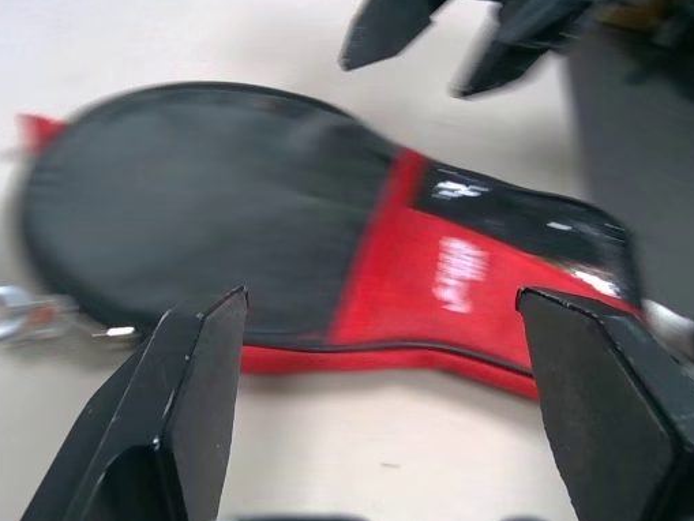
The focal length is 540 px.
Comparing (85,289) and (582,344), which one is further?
(85,289)

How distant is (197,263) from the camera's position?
0.672 feet

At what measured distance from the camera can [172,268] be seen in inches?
7.94

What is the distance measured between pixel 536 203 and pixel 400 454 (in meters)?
0.139

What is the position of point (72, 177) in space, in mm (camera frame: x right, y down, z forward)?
(-117, -35, 225)

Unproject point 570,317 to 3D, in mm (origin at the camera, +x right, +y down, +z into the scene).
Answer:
(36, 9, 87)

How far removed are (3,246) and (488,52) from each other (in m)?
0.194

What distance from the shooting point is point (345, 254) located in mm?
220

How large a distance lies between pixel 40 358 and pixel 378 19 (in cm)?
18.4

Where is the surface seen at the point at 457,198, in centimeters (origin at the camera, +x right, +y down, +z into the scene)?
(5.1, -2.8, 24.7)

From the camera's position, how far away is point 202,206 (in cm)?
23.0

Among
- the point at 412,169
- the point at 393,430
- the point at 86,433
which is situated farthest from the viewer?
the point at 412,169

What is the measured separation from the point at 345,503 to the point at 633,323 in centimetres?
11.8

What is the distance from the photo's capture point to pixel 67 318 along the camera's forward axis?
18.4cm

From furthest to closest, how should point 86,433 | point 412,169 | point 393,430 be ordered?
point 412,169 → point 393,430 → point 86,433

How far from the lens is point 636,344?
74mm

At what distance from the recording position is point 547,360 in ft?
0.314

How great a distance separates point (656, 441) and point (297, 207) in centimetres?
19.0

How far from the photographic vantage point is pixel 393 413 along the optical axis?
19.1 cm

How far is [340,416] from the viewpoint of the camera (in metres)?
0.187

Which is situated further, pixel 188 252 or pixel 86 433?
pixel 188 252

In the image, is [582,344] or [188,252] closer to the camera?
[582,344]

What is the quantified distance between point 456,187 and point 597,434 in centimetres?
18.8
